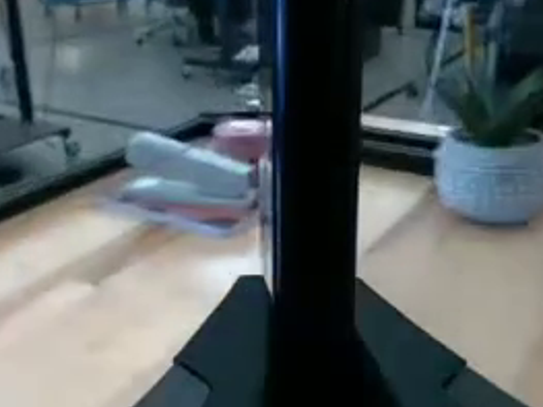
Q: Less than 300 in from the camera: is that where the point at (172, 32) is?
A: yes
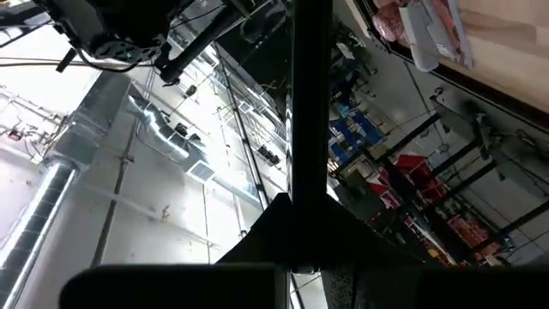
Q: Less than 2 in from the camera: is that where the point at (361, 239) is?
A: no
